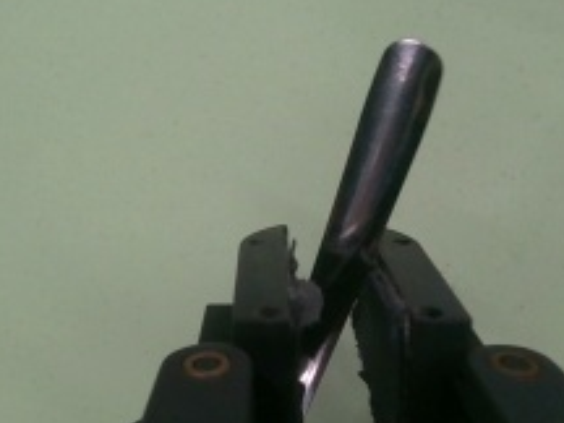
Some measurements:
Which is farther away in this picture, pixel (523, 259) or pixel (97, 327)?
Pixel (97, 327)
Which is farther away in this picture, pixel (447, 131) or pixel (244, 45)?
Pixel (244, 45)
What's the camera depth reading for pixel (265, 212)? No need to be exact.
~16 cm
Along the viewing direction, how far away is pixel (37, 359)? No need to be exact.
~17 cm
Say whether pixel (191, 257) is located less than 20 cm from the camera that shot this.
Yep
How much is the distance from pixel (523, 259) to pixel (447, 131)? No need to be exact.
~4 cm
